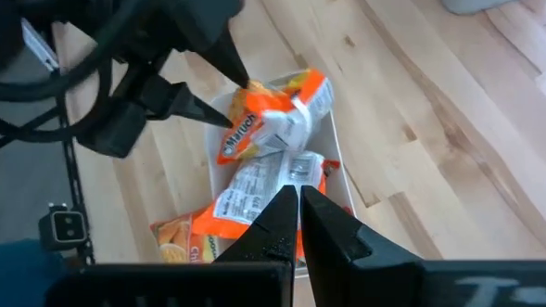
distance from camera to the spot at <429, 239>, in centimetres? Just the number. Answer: 31.0
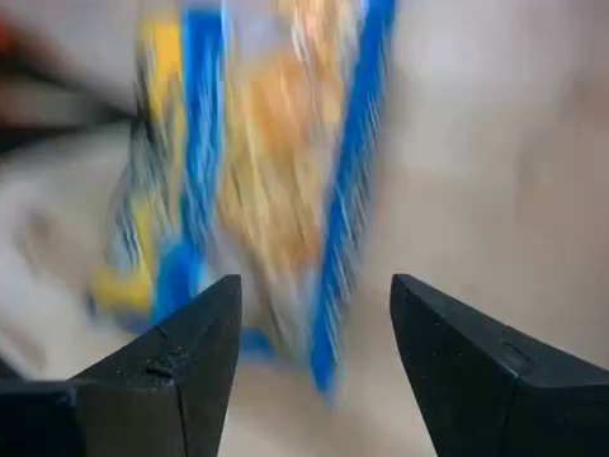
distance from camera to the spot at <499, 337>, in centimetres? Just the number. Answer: 7.1
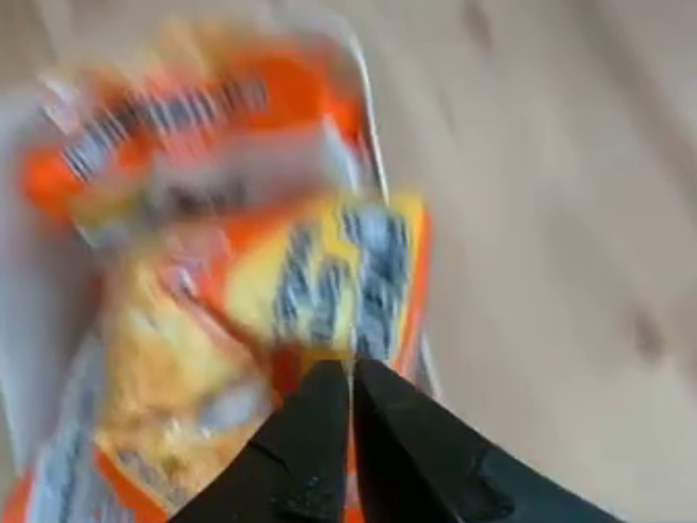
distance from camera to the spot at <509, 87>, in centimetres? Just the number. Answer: 27.7
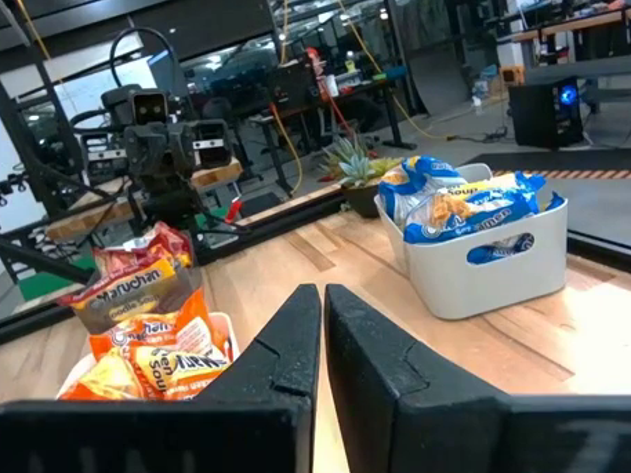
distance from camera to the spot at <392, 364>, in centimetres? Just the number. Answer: 6.8
